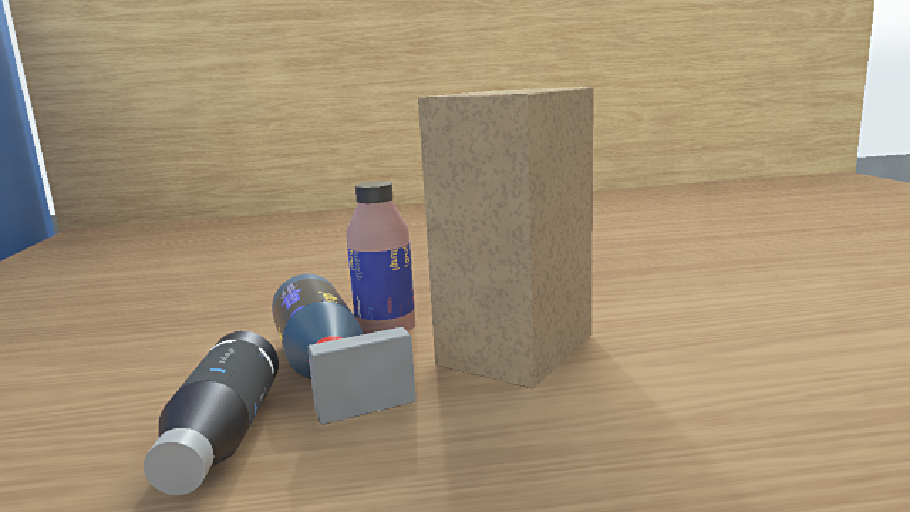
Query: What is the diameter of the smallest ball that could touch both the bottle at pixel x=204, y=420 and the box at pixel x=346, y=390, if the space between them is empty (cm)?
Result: 2.9 centimetres.
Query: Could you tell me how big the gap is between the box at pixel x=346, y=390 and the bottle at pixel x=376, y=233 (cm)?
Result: 10.0 centimetres.
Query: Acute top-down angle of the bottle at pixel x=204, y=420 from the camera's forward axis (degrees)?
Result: 1 deg.
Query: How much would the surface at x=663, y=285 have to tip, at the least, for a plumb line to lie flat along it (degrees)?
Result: 90 deg.
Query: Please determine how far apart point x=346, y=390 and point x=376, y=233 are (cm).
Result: 14.7 centimetres.
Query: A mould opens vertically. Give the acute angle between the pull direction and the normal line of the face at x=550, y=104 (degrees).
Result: 90 deg.
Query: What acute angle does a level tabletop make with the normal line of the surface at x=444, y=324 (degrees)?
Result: 0 deg.
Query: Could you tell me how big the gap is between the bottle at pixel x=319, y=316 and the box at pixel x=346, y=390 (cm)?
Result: 0.6 centimetres.
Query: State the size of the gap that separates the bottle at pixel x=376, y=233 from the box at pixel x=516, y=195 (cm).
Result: 5.8 centimetres.
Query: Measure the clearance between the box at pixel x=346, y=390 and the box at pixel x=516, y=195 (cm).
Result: 4.2 centimetres.
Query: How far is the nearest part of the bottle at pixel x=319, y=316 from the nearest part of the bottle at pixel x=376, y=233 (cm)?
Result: 1.0 centimetres.
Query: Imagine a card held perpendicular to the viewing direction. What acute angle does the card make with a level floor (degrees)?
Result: 74 deg.
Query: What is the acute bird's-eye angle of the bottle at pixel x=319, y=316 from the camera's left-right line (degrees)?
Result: 69 deg.
